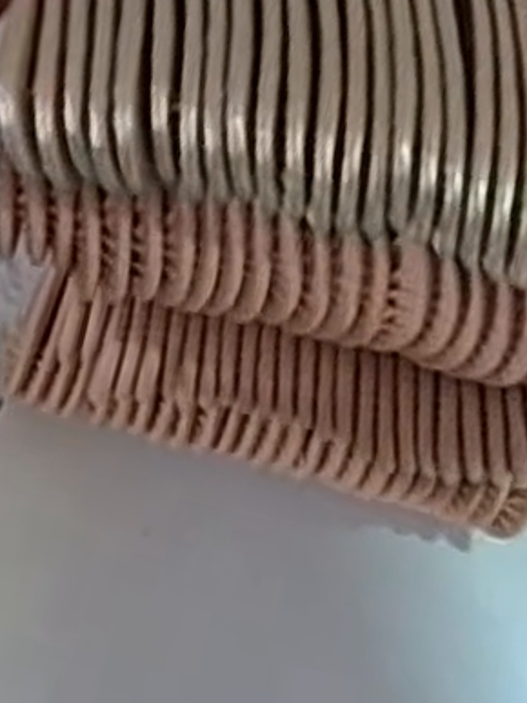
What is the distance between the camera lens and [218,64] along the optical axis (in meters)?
0.430

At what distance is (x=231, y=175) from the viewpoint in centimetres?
43.3

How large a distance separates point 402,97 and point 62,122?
118mm

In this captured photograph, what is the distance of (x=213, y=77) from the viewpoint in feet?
1.399

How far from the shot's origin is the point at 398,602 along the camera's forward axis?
0.580m

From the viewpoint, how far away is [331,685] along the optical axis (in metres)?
0.558

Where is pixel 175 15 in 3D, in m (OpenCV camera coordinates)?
(-0.031, -0.119, 0.442)

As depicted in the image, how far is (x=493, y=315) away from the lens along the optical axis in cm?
46.6

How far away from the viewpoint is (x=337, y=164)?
0.421 meters

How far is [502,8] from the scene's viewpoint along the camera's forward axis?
1.502ft

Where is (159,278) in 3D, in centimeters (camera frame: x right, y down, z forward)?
(-4.0, -2.8, 47.8)

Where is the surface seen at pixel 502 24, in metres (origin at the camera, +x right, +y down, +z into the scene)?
(0.089, -0.121, 0.454)

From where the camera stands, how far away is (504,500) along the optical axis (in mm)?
567

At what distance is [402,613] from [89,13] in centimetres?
30.9

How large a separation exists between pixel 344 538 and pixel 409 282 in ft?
0.606

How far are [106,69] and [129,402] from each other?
205 mm
